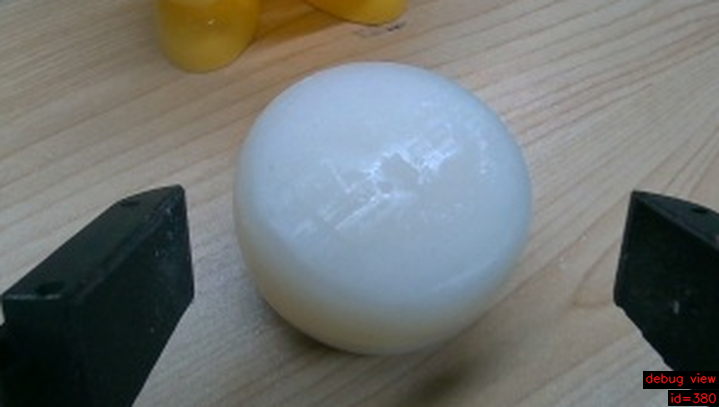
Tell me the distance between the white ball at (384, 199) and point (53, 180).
97 millimetres
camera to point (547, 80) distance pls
175 millimetres
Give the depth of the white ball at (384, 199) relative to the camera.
102 millimetres
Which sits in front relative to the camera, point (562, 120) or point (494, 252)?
Point (494, 252)
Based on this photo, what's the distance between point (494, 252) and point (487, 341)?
37 millimetres
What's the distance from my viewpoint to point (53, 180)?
141 millimetres
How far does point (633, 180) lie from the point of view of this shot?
159 millimetres
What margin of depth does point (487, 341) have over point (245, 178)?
23 millimetres
